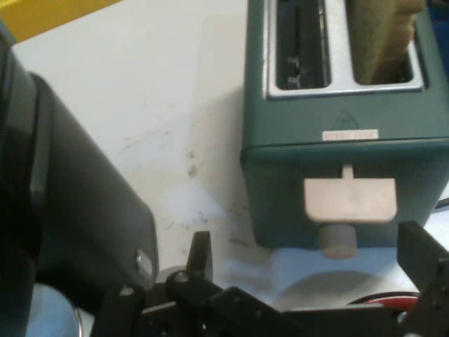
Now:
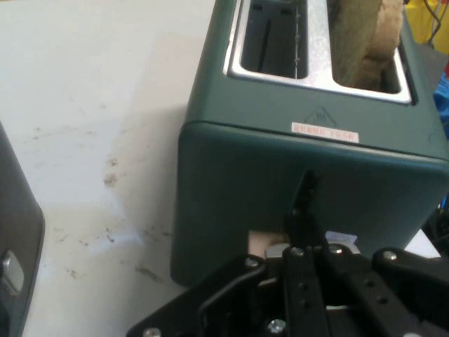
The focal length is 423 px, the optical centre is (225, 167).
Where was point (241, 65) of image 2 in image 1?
[277, 85]
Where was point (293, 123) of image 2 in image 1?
[323, 132]
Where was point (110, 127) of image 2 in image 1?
[181, 124]
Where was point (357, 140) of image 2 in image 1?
[377, 136]
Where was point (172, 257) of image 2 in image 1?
[254, 230]
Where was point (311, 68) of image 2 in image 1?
[335, 73]
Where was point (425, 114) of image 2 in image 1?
[436, 95]
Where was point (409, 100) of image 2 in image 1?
[422, 84]
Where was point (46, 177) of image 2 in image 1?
[144, 178]
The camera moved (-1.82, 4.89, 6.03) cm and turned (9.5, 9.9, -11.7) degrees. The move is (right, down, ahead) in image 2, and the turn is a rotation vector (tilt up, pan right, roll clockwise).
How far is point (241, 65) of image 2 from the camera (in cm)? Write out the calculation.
Match in image 1: (277, 85)
Lens distortion: small
Without the rotation = (277, 85) rotated by (-9.5, -9.9, 11.7) degrees = (212, 161)
Parallax in y = 161 − 65 = 96 px
Pixels from centre = 161 − 167 = -6 px
Depth = (focal length × move down − pixels from centre × move ahead) ÷ parallax = (423 × 4.89 − (-6) × 6.03) ÷ 96 = (2068.47 − (-36.18)) ÷ 96 = 2104.65 ÷ 96 = 21.9 cm
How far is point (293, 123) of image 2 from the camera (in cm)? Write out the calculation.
Match in image 1: (323, 132)
Lens distortion: small
Without the rotation = (323, 132) rotated by (-9.5, -9.9, 11.7) degrees = (247, 215)
Parallax in y = 215 − 123 = 92 px
Pixels from centre = 215 − 167 = 48 px
Depth = (focal length × move down − pixels from centre × move ahead) ÷ parallax = (423 × 4.89 − 48 × 6.03) ÷ 92 = (2068.47 − 289.44) ÷ 92 = 1779.03 ÷ 92 = 19.3 cm
